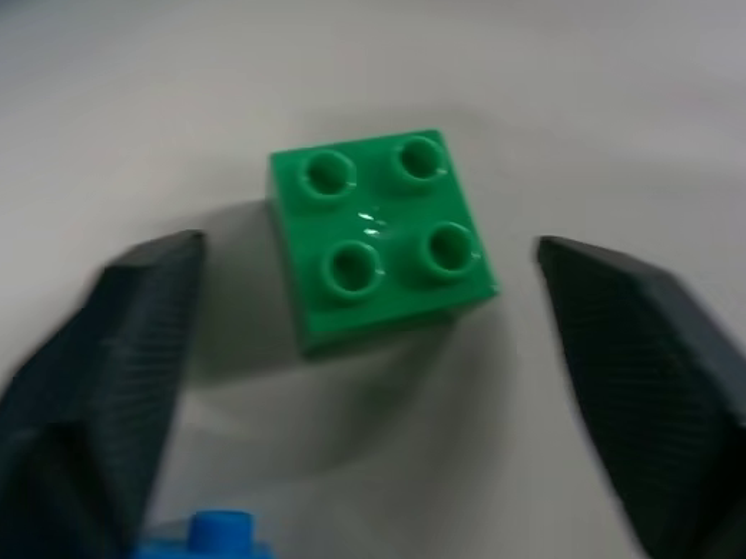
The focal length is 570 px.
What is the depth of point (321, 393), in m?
0.099
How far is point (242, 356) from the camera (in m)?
0.099
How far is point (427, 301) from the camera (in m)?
0.090
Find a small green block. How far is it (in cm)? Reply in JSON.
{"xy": [380, 234], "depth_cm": 9.4}
